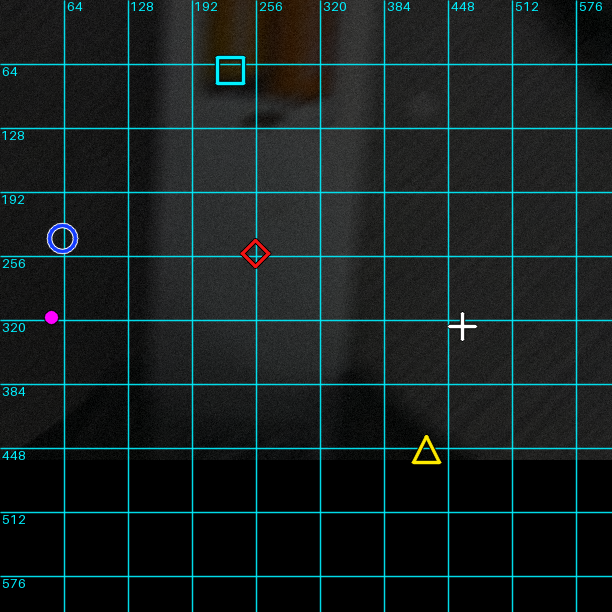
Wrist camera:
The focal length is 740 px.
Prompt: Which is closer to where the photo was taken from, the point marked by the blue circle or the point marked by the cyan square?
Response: Between the point marked by the blue circle and the point marked by the cyan square, the one that comes first in depth is the point marked by the cyan square.

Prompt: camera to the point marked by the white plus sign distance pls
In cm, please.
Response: The point marked by the white plus sign has a depth from the camera of 16 cm.

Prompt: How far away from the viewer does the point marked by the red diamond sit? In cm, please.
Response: From the lens, the point marked by the red diamond is about 13 cm away.

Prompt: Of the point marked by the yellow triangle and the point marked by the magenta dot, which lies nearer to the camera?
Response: In the depth comparison of the point marked by the yellow triangle and the point marked by the magenta dot, the closer one is the point marked by the yellow triangle.

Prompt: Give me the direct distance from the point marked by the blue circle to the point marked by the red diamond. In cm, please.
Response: As the crow flies, the point marked by the blue circle to the point marked by the red diamond is 4 cm.

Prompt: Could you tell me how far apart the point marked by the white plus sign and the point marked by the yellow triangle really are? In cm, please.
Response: The distance from the point marked by the white plus sign to the point marked by the yellow triangle is 6 cm.

